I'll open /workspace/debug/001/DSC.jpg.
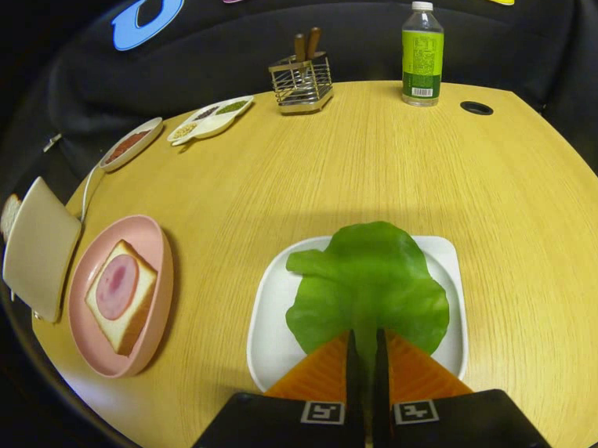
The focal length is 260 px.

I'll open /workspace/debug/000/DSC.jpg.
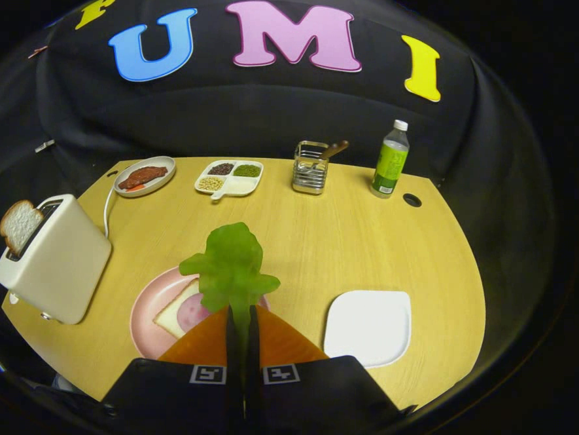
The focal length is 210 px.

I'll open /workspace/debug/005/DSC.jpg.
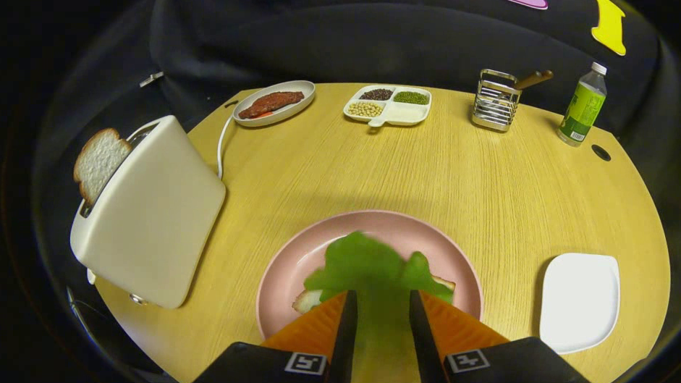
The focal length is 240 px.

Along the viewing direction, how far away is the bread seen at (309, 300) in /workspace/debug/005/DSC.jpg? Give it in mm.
Approximately 185 mm.
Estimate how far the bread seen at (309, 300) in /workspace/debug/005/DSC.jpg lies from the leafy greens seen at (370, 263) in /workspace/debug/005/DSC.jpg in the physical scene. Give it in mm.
Roughly 66 mm in a straight line.
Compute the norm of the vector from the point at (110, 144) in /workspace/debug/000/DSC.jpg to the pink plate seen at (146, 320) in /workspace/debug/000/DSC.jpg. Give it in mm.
Best guess: 830 mm.
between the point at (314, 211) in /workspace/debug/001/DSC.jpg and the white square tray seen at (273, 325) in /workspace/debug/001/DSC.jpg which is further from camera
The point at (314, 211) in /workspace/debug/001/DSC.jpg is further.
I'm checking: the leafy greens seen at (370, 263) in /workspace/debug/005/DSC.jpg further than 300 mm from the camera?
no
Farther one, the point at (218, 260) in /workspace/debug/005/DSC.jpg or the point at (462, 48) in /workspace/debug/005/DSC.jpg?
It's the point at (462, 48) in /workspace/debug/005/DSC.jpg.
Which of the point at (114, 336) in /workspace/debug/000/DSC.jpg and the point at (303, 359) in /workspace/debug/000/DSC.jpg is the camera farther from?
The farther one is the point at (114, 336) in /workspace/debug/000/DSC.jpg.
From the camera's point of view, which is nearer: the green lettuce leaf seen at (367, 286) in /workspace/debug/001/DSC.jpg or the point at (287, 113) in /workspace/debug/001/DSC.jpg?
The green lettuce leaf seen at (367, 286) in /workspace/debug/001/DSC.jpg sits closer.
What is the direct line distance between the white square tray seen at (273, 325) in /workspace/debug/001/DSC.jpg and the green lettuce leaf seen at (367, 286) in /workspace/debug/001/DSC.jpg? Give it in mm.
~72 mm
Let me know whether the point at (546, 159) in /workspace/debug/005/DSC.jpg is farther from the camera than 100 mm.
yes
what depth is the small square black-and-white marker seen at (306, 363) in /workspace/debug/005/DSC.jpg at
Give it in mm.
63 mm, roughly.
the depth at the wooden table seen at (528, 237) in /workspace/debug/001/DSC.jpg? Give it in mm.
I'd estimate 150 mm.
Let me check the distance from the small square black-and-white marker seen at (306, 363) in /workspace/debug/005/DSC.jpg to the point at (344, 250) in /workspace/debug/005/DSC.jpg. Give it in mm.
152 mm or so.
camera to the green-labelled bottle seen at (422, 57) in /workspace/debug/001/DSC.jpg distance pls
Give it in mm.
Around 267 mm.
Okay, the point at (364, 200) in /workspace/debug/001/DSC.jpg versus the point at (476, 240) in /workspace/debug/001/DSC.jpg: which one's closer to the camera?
Going with the point at (476, 240) in /workspace/debug/001/DSC.jpg.
